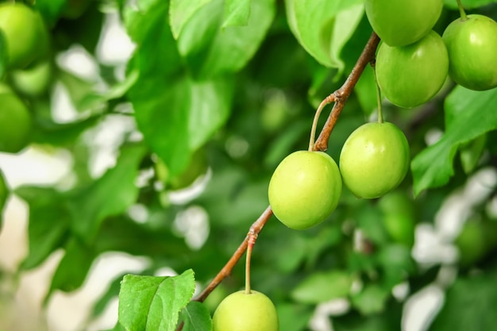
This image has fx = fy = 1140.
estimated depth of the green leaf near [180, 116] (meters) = 0.617
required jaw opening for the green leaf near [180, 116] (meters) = 0.042
